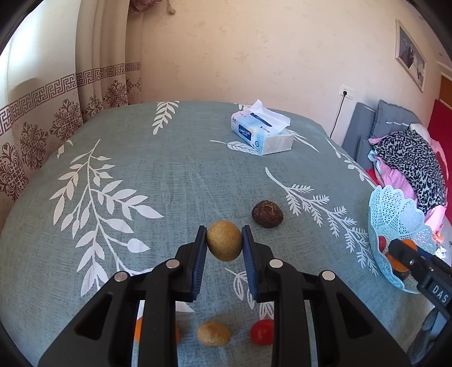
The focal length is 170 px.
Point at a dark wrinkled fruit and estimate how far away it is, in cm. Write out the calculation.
Pixel: (267, 213)
Edge pixels: (256, 204), (278, 225)
Size in the image = sqrt((278 - 256)^2 + (225 - 204)^2) = 30 px
True size ≈ 3.9 cm
Distance = focal length * true size / size in the image = 170 * 3.9 / 30 = 22.1 cm
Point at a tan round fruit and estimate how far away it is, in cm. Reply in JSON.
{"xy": [224, 240], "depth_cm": 10.7}
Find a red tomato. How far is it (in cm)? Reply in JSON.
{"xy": [262, 332], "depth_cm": 10.7}
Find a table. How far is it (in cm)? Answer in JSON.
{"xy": [112, 157], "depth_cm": 27.8}
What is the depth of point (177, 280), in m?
0.071
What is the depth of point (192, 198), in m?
0.239
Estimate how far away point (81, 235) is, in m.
0.162
